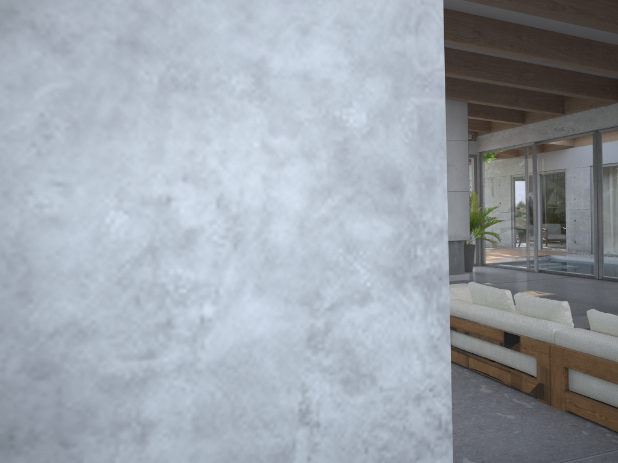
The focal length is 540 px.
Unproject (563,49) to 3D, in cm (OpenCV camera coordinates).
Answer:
(346, -248, 728)

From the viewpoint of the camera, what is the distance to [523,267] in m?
11.6

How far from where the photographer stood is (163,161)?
0.54 metres

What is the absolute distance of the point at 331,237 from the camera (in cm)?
61

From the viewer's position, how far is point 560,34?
23.8ft

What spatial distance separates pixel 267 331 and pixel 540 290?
8994mm

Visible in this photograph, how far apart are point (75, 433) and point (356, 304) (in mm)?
319

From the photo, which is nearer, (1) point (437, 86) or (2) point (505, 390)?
(1) point (437, 86)

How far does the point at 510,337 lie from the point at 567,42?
5169mm

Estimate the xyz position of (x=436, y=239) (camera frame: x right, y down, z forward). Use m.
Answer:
(0.16, 0.01, 0.65)

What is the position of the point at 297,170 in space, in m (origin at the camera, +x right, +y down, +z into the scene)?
(-0.01, -0.07, 0.59)

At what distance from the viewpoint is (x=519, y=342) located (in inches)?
152

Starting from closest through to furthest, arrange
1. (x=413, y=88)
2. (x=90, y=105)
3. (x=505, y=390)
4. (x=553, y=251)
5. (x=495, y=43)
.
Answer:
(x=90, y=105)
(x=413, y=88)
(x=505, y=390)
(x=495, y=43)
(x=553, y=251)

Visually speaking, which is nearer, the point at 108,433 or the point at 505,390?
the point at 108,433

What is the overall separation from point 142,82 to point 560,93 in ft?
31.5

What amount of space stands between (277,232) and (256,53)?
0.19 m

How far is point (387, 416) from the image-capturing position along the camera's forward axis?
63 centimetres

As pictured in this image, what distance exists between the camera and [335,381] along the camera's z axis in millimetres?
612

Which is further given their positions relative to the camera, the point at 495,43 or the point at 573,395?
the point at 495,43

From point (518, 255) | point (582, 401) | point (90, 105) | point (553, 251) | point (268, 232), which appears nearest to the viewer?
point (90, 105)

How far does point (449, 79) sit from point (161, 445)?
31.8 ft

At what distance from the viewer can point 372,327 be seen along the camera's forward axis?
63 cm

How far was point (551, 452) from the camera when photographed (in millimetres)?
2917
